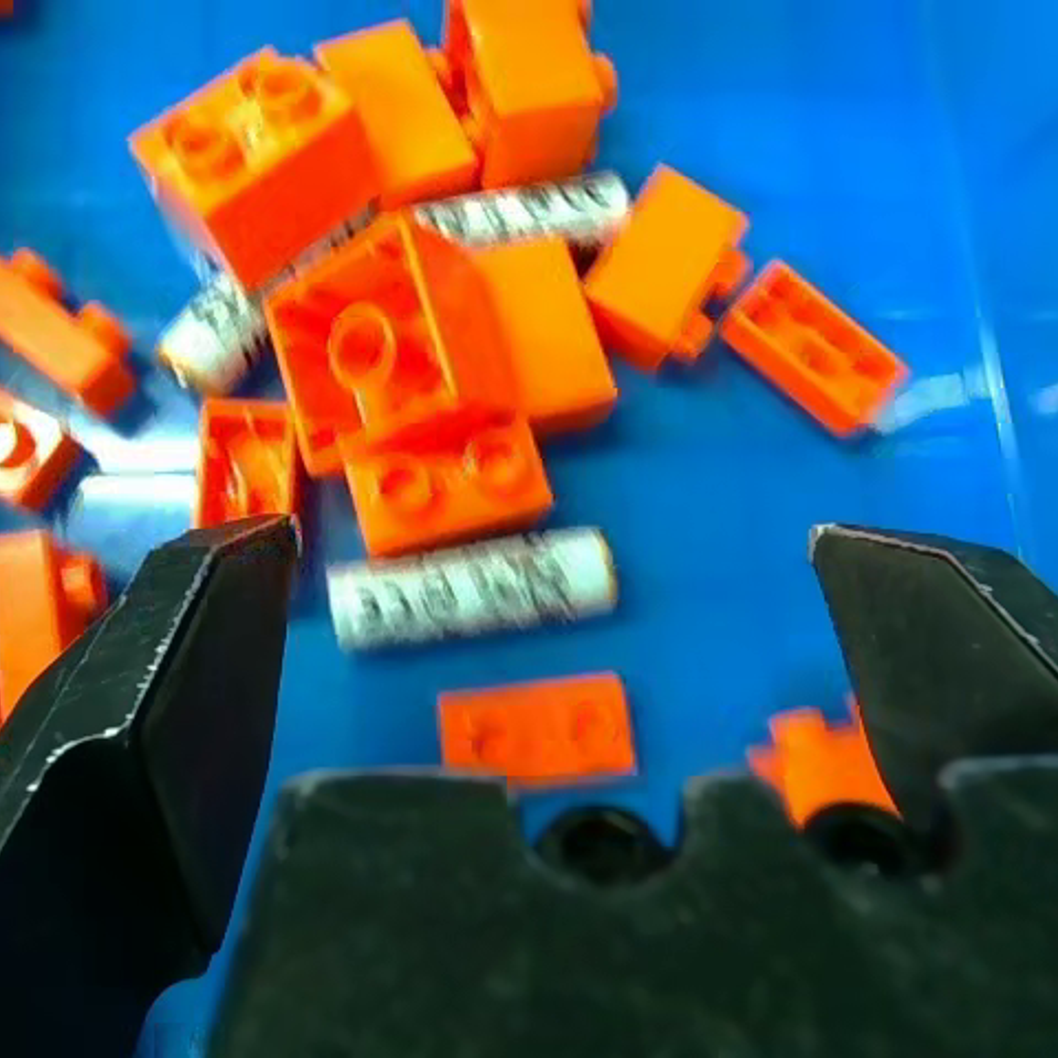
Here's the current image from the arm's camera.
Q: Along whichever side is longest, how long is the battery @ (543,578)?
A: 0.045 metres
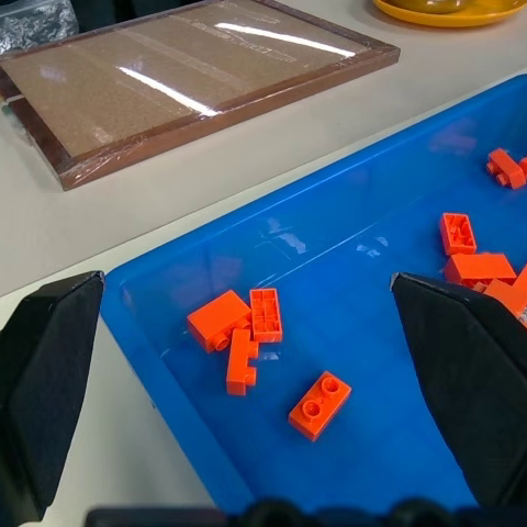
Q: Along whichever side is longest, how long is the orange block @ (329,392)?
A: 0.029 metres
